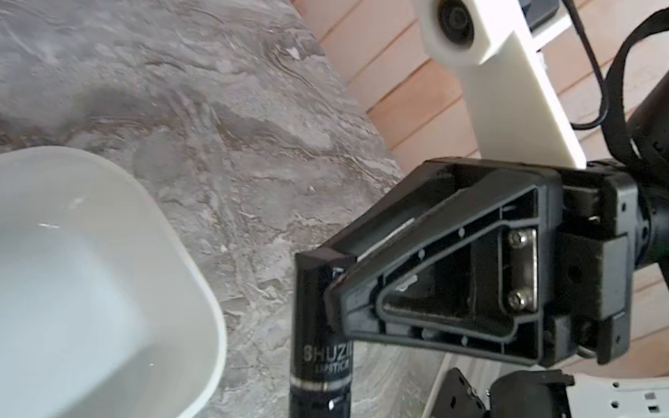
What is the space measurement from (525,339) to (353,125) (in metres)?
0.51

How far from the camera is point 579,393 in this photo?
405 mm

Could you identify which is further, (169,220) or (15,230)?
(169,220)

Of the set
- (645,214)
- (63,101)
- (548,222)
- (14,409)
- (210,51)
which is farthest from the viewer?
(210,51)

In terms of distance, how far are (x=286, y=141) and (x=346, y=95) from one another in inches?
6.41

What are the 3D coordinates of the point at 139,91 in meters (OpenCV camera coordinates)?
(-0.160, -0.094, 0.442)

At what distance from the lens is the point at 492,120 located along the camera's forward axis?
0.618ft

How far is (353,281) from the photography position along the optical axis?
15.6 centimetres

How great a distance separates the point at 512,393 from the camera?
42.3cm

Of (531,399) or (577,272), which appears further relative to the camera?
(531,399)

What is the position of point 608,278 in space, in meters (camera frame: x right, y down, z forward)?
(0.095, 0.022, 0.160)

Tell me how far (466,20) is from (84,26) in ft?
1.22

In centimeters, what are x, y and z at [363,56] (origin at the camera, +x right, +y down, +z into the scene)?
(4.4, -20.2, 68.9)

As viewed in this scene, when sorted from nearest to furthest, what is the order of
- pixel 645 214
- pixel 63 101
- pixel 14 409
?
pixel 645 214 → pixel 14 409 → pixel 63 101

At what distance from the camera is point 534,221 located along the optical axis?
15.7 cm

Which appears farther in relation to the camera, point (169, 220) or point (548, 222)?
point (169, 220)

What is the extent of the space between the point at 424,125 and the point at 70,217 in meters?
0.48

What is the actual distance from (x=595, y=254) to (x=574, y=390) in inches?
12.12

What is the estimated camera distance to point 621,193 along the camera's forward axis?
0.513 ft

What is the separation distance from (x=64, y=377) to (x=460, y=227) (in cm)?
26.2

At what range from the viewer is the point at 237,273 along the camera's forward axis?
427 mm

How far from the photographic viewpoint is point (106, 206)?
1.049 feet

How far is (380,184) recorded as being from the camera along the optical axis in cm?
63.4
